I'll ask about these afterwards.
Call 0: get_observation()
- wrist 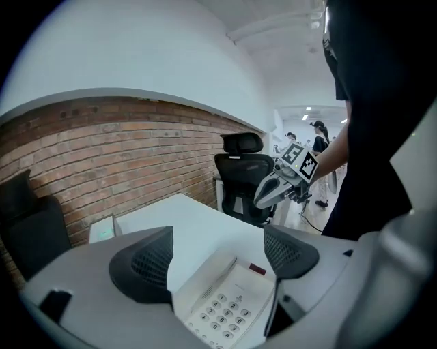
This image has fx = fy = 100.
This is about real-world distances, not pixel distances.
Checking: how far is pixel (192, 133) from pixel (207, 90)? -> Straight line: 409 mm.
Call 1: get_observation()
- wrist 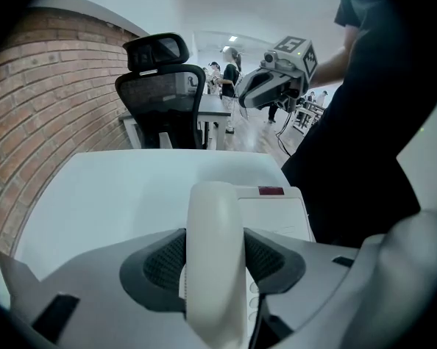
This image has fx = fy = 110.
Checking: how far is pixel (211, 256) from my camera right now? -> 73 mm, roughly.
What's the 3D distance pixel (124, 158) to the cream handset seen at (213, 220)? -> Approximately 355 mm.
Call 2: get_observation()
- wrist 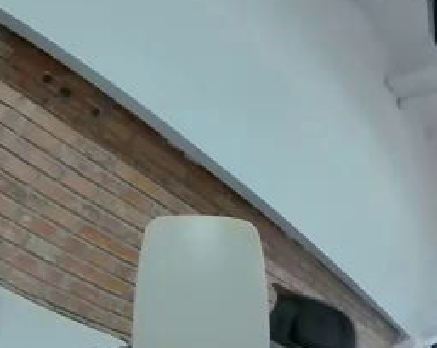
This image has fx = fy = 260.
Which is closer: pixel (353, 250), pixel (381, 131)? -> Pixel (353, 250) is closer to the camera.
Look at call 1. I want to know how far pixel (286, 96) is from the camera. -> I'd say 193 mm.
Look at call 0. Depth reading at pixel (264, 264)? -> It's roughly 236 mm from the lens.
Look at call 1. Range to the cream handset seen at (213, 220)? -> Approximately 88 mm.
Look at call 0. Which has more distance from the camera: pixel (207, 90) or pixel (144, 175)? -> Pixel (207, 90), it's more distant.
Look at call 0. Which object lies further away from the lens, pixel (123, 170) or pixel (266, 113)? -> That would be pixel (266, 113).
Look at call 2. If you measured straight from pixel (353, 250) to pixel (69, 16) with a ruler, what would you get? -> It's about 1616 mm.
